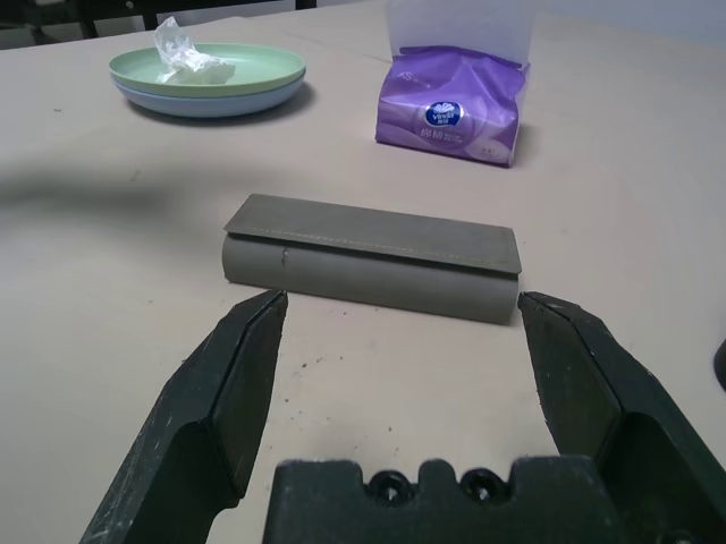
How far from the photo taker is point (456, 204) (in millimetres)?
314

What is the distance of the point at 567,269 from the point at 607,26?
90.4cm

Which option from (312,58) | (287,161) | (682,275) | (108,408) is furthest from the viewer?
(312,58)

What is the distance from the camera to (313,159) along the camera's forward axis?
0.356m

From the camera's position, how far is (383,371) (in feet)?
0.648

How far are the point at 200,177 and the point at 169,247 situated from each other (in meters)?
0.086

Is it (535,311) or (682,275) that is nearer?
(535,311)

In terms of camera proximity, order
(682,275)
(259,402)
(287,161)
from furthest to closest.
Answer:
(287,161), (682,275), (259,402)

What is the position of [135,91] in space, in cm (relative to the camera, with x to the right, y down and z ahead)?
(-19.8, -15.8, 38.7)

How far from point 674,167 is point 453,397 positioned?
1.108ft

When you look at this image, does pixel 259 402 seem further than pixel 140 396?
No

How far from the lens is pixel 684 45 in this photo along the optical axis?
31.31 inches

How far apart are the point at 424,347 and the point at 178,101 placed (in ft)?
1.018

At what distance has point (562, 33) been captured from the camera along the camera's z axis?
0.823 meters

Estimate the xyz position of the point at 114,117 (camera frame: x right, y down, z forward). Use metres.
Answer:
(-0.225, -0.140, 0.400)

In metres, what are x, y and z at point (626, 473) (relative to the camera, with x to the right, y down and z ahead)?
(0.047, 0.036, 0.078)

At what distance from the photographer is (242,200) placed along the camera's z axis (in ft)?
0.992

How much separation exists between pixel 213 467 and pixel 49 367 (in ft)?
0.496

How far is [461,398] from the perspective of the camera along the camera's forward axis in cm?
18.9

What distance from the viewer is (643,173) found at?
0.371m

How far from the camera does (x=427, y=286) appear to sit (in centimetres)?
21.9

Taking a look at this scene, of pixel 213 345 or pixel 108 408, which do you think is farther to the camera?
pixel 108 408

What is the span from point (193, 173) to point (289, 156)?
0.076 meters
